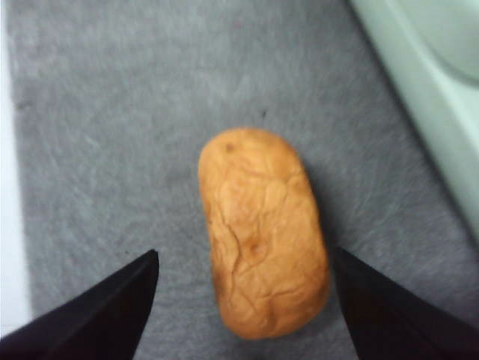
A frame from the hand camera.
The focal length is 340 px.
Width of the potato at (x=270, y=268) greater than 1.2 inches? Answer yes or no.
yes

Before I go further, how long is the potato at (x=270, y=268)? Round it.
3 inches

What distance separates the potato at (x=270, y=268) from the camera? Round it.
5 inches

